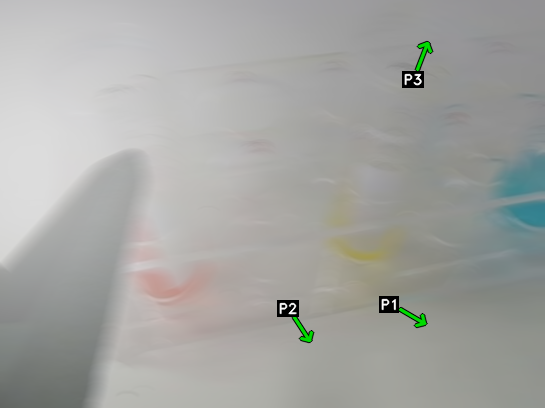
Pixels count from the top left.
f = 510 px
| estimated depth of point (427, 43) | 0.320 m |
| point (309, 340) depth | 0.213 m |
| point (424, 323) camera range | 0.216 m |
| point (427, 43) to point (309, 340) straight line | 0.209 m |
